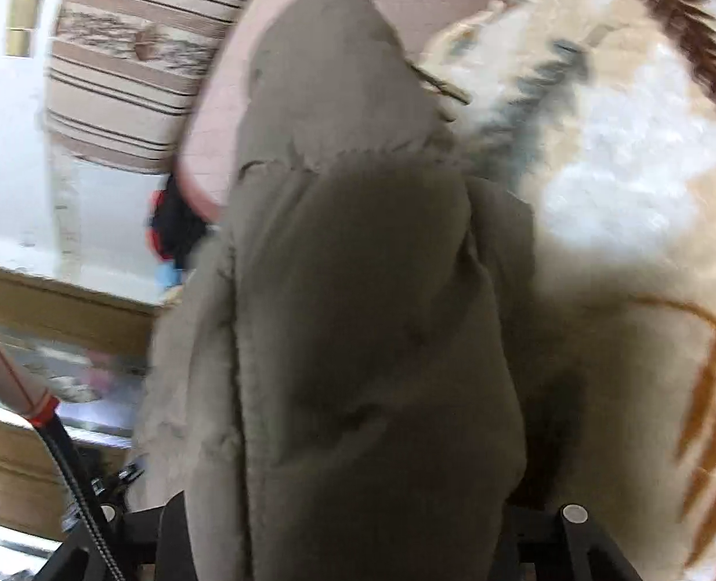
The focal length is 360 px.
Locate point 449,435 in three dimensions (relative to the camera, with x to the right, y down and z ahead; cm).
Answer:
(1.7, 2.6, 6.1)

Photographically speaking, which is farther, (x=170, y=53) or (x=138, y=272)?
(x=138, y=272)

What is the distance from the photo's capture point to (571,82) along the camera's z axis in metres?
0.15

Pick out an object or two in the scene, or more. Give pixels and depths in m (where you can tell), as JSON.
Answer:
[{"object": "black cable", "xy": [79, 486]}, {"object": "leaf blanket", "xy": [658, 219]}, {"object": "jacket", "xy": [352, 336], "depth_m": 0.066}]

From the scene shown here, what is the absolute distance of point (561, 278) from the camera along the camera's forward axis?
0.466ft

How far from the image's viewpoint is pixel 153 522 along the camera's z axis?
62mm

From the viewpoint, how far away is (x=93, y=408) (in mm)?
994

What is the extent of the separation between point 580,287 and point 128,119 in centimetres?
61.3

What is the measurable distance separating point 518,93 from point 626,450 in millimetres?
207

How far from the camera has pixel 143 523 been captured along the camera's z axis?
0.200ft

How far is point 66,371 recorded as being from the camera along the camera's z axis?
0.97 metres

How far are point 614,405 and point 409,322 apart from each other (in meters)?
0.10

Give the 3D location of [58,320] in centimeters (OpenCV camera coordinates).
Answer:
(-115.8, 7.9, 101.8)

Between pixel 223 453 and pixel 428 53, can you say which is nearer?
pixel 223 453

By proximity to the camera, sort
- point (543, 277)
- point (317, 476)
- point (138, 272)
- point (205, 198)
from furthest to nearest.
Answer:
1. point (138, 272)
2. point (205, 198)
3. point (543, 277)
4. point (317, 476)

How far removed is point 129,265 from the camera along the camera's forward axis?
3.879 ft

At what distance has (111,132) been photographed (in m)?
0.45

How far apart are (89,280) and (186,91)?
3.676ft
